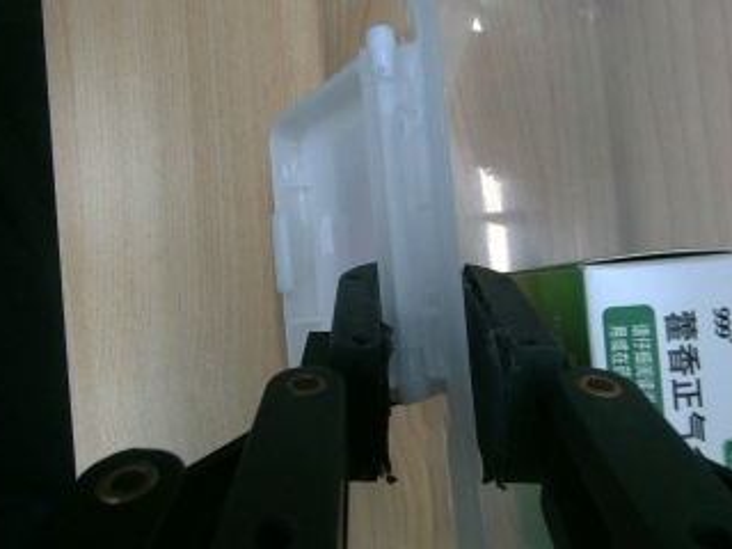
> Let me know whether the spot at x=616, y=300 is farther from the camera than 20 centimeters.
No
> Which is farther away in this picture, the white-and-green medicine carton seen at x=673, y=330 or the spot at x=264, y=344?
The spot at x=264, y=344
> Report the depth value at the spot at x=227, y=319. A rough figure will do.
~18 centimeters
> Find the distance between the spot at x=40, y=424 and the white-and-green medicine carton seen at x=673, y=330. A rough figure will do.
~25 centimeters
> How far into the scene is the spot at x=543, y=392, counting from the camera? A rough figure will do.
~7 centimeters
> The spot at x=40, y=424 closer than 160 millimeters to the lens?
No
